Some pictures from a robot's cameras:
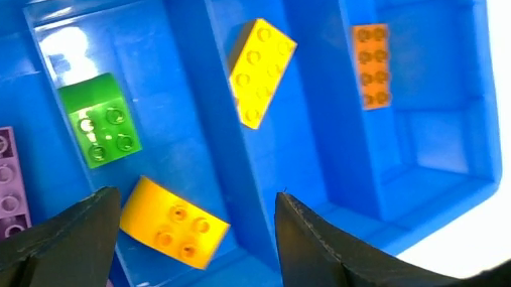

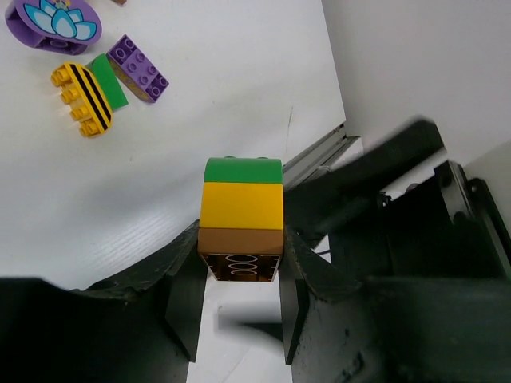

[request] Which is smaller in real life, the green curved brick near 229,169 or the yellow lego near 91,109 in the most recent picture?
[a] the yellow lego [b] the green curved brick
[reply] b
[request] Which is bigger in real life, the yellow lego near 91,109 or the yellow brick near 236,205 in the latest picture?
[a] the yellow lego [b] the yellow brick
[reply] a
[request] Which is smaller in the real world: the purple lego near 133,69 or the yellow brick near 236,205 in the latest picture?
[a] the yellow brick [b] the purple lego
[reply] a
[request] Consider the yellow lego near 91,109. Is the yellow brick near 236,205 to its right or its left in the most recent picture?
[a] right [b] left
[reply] a
